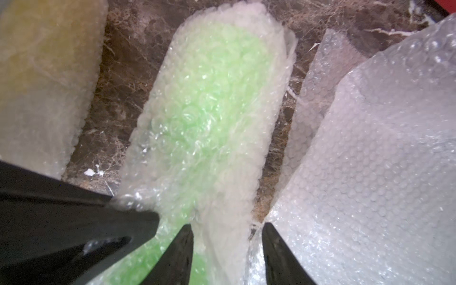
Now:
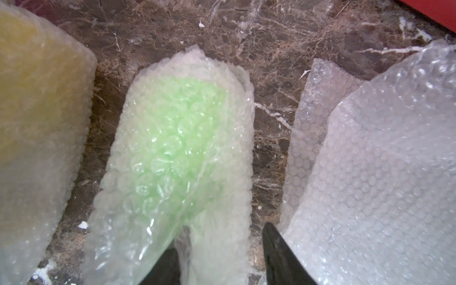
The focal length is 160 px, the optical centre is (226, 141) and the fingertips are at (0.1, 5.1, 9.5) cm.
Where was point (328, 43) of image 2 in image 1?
[340, 18]
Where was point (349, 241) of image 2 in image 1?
[339, 202]
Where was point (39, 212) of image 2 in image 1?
[50, 148]
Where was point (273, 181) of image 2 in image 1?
[275, 146]
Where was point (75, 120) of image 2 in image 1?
[86, 64]
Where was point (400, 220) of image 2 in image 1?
[385, 188]
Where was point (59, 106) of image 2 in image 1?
[72, 44]
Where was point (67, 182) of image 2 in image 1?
[76, 126]
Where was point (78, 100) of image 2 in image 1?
[91, 43]
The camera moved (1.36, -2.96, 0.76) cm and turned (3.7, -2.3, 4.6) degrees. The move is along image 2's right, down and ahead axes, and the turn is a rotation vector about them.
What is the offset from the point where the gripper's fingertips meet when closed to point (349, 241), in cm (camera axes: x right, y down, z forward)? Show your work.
Same point in image 1: (339, 202)
Lens distortion: small
Corrected for the turn = (339, 202) rotated by (-3.7, 2.3, -4.6) degrees = (357, 206)
Shift in y = 206 − 241 = -35 px
Pixels from centre = 206 − 141 = 65 px
Depth = (focal length × move down − pixels from centre × move ahead) / shift = (160 × (-2.96) − 65 × 0.76) / (-35) = (-473.6 − 49.4) / (-35) = -523 / (-35) = 14.9 cm
Right of the camera ≈ 11.4 cm
Down from the camera ≈ 8.7 cm
Offset = (right, down, depth) − fingertips = (11.4, 8.7, 14.9) − (0.1, 5.1, 9.5) = (11.3, 3.6, 5.4) cm
Between the fingers? no
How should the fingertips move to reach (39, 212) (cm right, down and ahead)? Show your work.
Same point in image 1: (50, 148)
Lens distortion: small, but non-square pixels can throw off triangulation
Estimated depth ≈ 13.7 cm
Right of the camera ≈ -16.1 cm
Down from the camera ≈ 5.7 cm
Offset = (right, down, depth) − fingertips = (-16.1, 5.7, 13.7) − (0.1, 5.1, 9.5) = (-16.2, 0.6, 4.2) cm
Between the fingers? no
